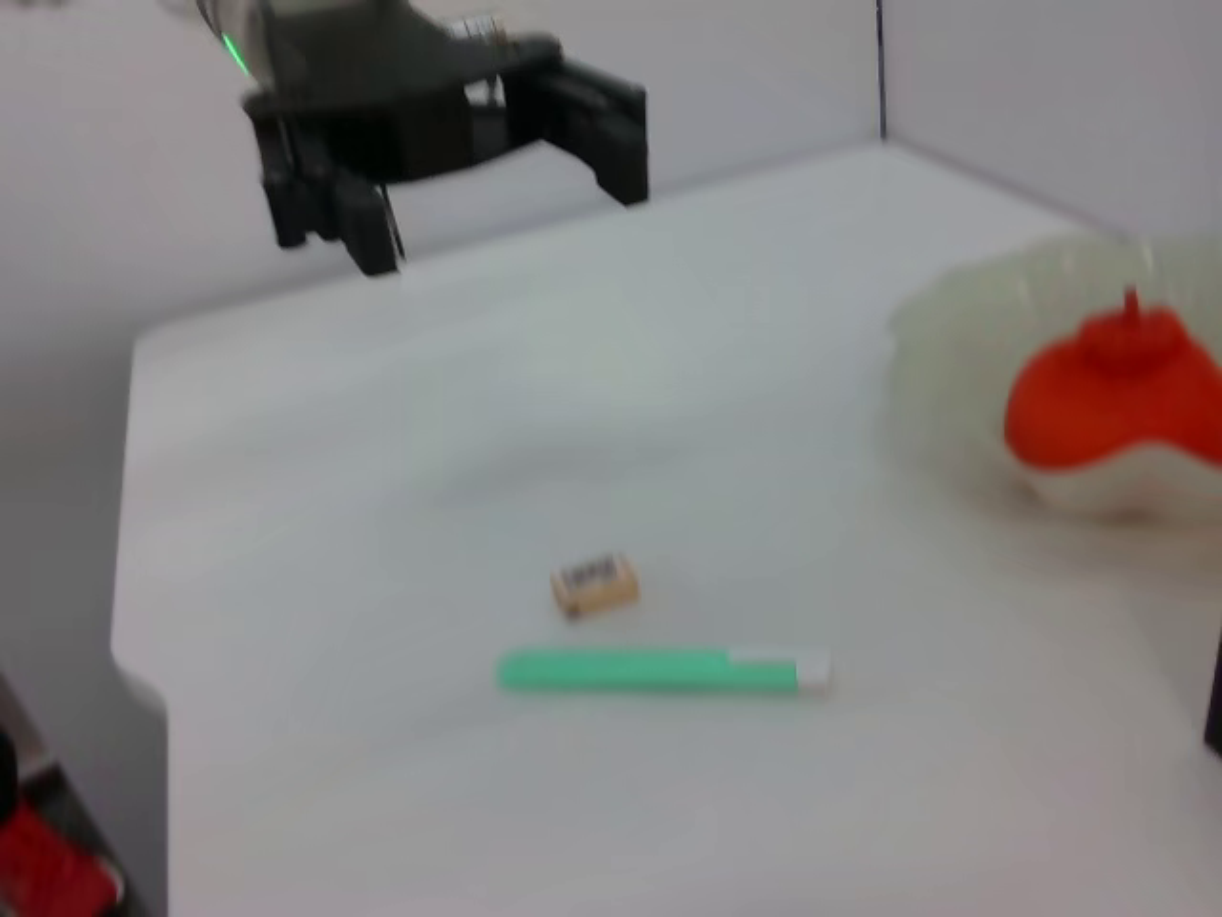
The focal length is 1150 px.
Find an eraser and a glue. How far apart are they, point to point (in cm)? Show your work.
Eraser: at (594, 583), depth ~ 46.9 cm
Glue: at (659, 669), depth ~ 42.7 cm
Difference in the image plane ~ 3.7 cm
Depth difference = 46.9 - 42.7 = 4.2 cm
Straight-line distance = sqrt(difference in the image plane**2 + depth difference**2) = sqrt(3.7**2 + 4.2**2) = 5.6 cm
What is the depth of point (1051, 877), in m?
0.335
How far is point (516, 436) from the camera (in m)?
0.611
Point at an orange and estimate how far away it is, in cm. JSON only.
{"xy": [1117, 392], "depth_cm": 45.9}
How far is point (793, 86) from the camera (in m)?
0.898
